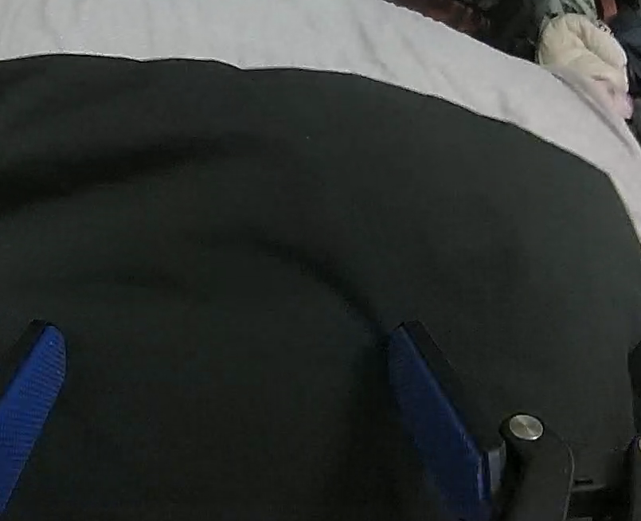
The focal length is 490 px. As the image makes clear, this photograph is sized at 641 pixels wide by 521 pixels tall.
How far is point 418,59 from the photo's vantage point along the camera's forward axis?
76.1 centimetres

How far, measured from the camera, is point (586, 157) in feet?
2.706

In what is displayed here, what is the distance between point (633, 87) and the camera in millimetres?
1662

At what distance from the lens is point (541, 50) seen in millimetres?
1799

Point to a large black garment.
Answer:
(236, 199)

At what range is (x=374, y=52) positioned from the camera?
2.317ft

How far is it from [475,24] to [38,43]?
1.929 m

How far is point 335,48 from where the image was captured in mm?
664

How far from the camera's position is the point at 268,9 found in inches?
26.37

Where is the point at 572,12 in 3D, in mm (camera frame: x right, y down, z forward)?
(1143, -990, 1734)

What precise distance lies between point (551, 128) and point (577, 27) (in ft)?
4.270

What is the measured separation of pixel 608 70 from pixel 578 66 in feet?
0.441

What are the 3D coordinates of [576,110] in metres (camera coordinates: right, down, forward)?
(0.596, -0.311, 0.981)

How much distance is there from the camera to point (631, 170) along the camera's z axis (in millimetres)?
917
